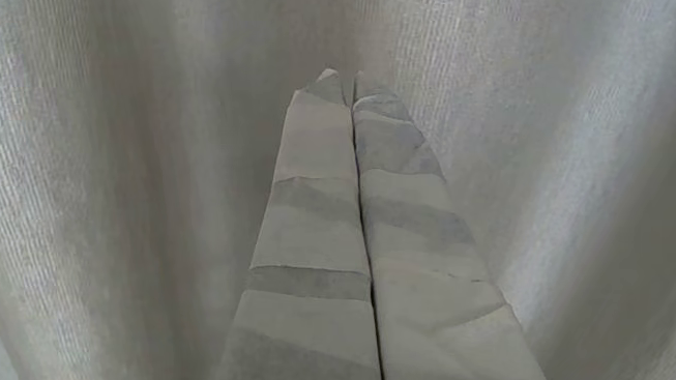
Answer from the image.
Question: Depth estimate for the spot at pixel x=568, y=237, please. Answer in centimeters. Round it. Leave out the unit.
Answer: 34

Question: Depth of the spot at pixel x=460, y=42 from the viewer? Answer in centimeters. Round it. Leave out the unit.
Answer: 26

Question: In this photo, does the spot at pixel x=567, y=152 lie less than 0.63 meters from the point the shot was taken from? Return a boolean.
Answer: true

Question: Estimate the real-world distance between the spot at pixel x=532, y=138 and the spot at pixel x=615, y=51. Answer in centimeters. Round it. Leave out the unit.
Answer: 5

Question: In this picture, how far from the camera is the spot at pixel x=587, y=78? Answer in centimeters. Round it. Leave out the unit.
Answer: 28

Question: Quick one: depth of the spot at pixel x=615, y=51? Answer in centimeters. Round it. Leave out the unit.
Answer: 27

